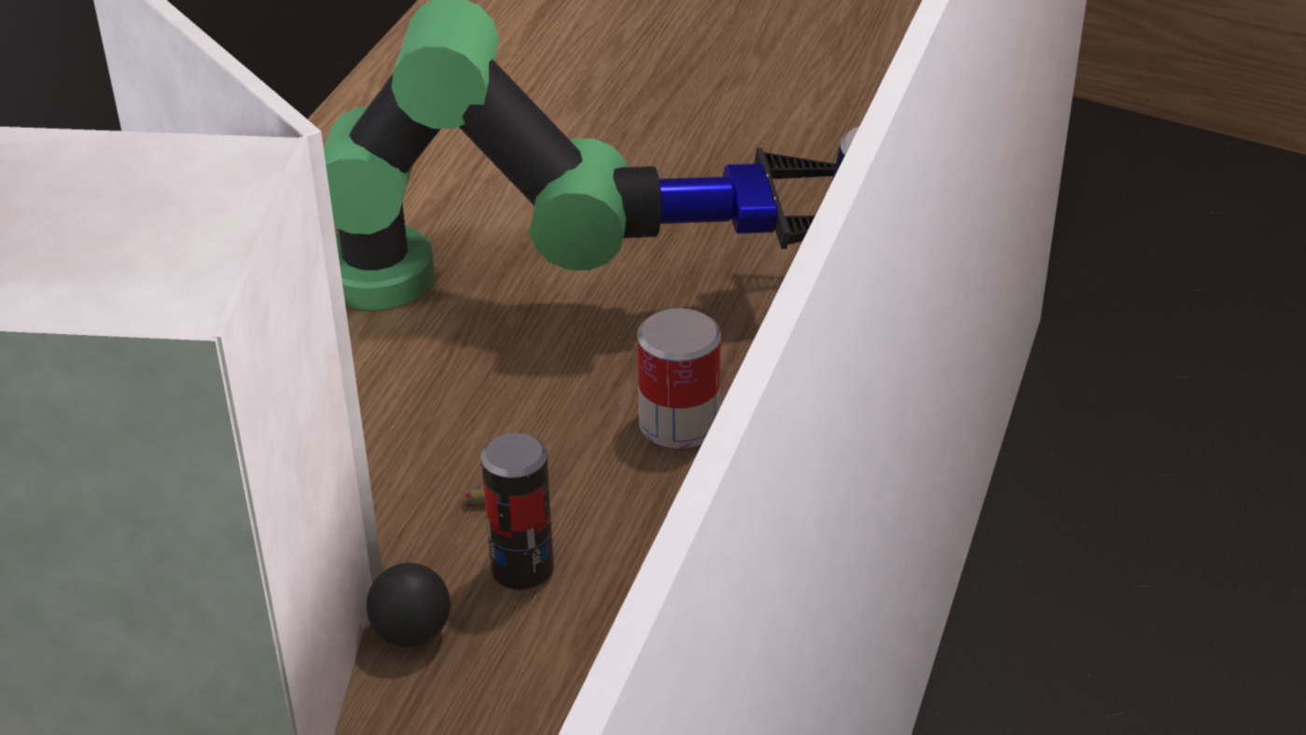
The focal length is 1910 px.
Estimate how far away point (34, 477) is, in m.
1.218
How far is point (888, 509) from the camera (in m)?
1.812
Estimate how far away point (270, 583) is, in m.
1.269
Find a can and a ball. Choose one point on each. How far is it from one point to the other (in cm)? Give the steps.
Can: at (518, 510), depth ≈ 152.8 cm
Ball: at (408, 604), depth ≈ 149.9 cm
Gap in the image plane ≈ 11.1 cm
Depth gap = 152.8 - 149.9 = 2.9 cm
Total distance = √(gap in the image plane² + depth gap²) = √(11.1² + 2.9²) = 11.5 cm
